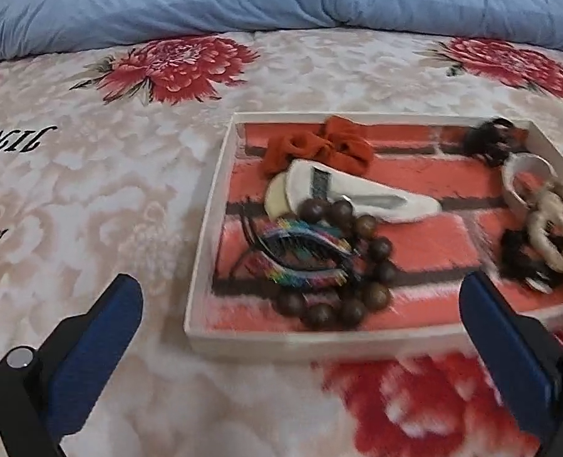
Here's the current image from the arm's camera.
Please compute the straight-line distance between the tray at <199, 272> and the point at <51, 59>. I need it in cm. The distance is about 67.8 cm.
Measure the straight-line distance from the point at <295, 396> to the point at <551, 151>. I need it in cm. About 33.7 cm, straight-line.
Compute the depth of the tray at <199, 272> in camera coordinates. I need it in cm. I'd say 23.6 cm.
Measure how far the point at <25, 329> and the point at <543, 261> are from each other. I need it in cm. Looks like 38.0 cm.
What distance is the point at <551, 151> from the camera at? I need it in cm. It's about 32.2 cm away.
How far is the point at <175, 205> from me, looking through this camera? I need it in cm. The camera is 31.9 cm from the point at <175, 205>.
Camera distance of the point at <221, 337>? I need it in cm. I'd say 20.0 cm.
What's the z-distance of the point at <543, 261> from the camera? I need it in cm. About 24.1 cm from the camera.
